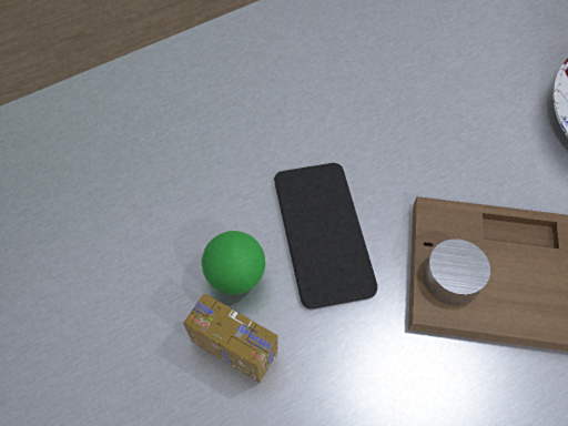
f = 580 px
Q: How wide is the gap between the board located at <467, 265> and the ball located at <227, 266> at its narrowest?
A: 13.3 cm.
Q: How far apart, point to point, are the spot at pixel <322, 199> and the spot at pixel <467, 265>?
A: 15.3 cm.
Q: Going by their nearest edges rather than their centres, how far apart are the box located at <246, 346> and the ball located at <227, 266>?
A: 1.5 cm.
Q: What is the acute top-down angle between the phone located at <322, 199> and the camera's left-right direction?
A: 79°.
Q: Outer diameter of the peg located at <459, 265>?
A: 5.2 cm.
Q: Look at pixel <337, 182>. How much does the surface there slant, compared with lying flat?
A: 0°.
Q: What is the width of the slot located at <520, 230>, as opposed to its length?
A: 2.9 cm.
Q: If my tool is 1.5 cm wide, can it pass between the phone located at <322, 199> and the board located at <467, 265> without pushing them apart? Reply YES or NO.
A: YES.
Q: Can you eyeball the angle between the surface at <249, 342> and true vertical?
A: 90°.
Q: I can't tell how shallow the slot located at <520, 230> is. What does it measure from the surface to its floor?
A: 1.1 cm.
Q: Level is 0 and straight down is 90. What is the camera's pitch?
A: 61°.
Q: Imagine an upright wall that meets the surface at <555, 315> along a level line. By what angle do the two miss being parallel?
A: 90°.
